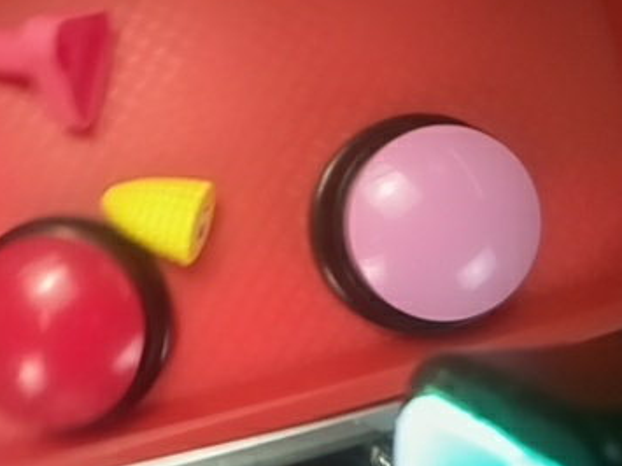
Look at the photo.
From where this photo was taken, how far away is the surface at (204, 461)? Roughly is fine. About 228 mm
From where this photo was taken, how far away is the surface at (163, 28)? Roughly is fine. About 241 mm
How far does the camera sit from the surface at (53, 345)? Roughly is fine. About 191 mm
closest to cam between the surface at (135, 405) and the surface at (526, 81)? The surface at (135, 405)
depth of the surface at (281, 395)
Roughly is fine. About 234 mm
